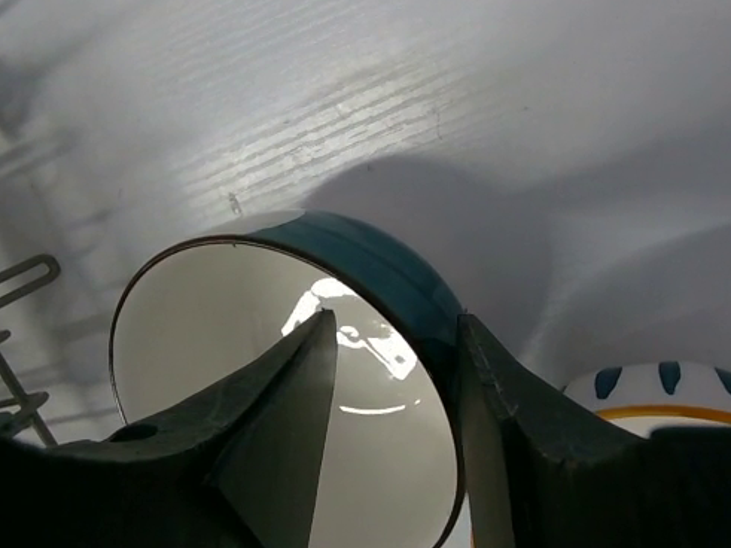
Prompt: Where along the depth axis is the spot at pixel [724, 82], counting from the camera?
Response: 14.3 centimetres

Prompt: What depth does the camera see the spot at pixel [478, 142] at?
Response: 17.6 centimetres

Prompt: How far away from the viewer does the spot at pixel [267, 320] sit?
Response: 20.8 centimetres

